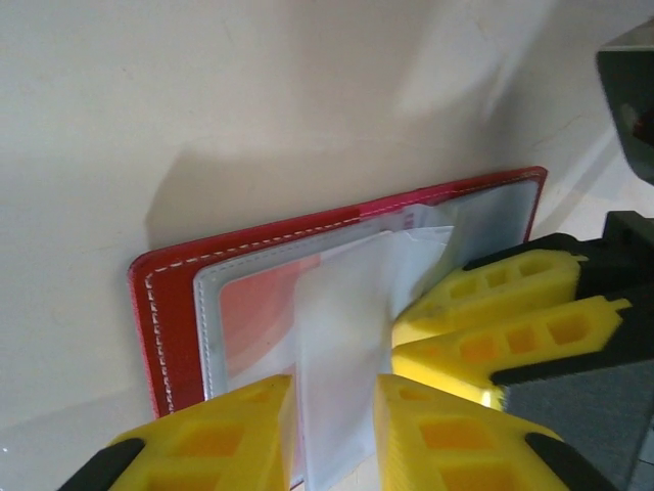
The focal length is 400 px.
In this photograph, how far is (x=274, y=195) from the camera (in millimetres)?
95

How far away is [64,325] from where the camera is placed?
7.9cm

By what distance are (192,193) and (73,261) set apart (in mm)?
25

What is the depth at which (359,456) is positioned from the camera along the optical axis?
17.1 centimetres

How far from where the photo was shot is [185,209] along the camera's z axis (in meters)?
0.084

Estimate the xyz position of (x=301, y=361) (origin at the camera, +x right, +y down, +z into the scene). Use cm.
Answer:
(-0.7, 3.3, 11.5)

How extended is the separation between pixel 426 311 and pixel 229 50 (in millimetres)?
99

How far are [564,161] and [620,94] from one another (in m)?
0.072

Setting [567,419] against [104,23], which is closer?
[104,23]

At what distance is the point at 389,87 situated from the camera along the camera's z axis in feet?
0.337

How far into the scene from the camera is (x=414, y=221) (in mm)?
123

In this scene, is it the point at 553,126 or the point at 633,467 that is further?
the point at 553,126

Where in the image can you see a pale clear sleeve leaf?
[342, 348]

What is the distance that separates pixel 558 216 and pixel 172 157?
19.1 cm

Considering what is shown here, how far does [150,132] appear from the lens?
0.242 feet

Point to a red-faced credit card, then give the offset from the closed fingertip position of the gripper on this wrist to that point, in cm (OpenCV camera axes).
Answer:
[250,312], offset (-2.0, -1.8, 0.4)

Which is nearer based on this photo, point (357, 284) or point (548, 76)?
point (357, 284)

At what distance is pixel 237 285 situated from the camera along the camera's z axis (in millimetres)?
93

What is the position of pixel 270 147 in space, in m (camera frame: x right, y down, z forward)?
(-0.013, -0.022, 0.090)
